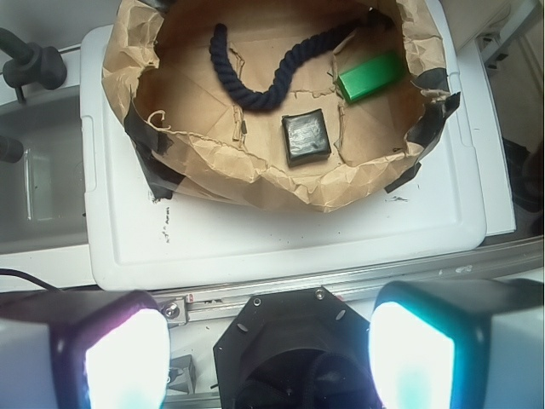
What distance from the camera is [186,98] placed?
0.963 ft

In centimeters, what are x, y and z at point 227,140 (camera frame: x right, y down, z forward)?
(-3.2, -7.0, 28.8)

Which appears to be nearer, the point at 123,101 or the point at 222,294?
the point at 123,101

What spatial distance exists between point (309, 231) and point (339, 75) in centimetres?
15.9

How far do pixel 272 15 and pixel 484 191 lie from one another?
0.953ft

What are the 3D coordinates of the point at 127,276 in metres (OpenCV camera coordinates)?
(-0.134, 0.069, 0.281)

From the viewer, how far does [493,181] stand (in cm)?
27.8

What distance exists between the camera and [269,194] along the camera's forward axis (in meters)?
0.178

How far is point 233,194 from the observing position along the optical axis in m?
0.187

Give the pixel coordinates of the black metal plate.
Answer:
(299, 358)

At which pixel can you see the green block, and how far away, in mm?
(370, 77), 271 mm

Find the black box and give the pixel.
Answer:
(306, 136)

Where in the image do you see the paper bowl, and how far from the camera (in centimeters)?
[256, 175], 16.8 centimeters

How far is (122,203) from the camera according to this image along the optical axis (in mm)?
287

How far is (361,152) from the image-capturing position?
285 mm

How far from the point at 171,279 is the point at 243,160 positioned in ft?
0.553

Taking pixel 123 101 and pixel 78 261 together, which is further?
pixel 78 261

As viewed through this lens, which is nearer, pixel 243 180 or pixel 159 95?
pixel 243 180

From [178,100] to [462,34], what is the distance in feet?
0.999

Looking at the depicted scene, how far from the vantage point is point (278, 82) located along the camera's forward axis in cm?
27.6

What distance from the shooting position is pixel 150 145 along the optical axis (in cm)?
17.5

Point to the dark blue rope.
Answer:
(260,100)
